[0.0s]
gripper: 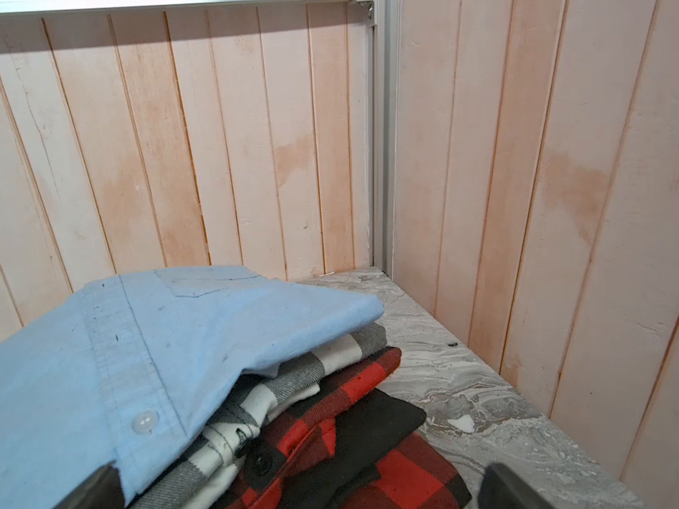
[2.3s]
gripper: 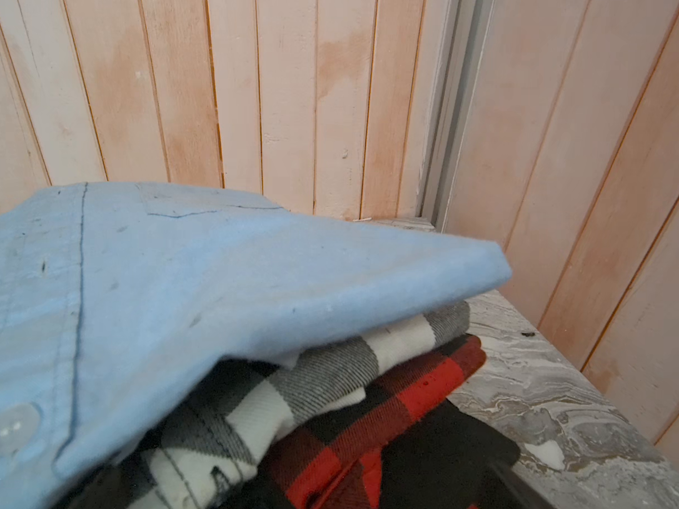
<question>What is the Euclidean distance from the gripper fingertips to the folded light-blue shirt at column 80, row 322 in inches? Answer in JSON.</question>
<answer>{"result_in": 3.5}</answer>
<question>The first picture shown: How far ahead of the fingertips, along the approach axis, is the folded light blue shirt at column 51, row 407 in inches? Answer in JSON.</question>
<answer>{"result_in": 3.8}</answer>
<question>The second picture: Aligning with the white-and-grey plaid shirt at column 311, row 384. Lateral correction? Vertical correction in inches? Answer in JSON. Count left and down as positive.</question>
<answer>{"left_in": -0.1, "down_in": -0.1}</answer>
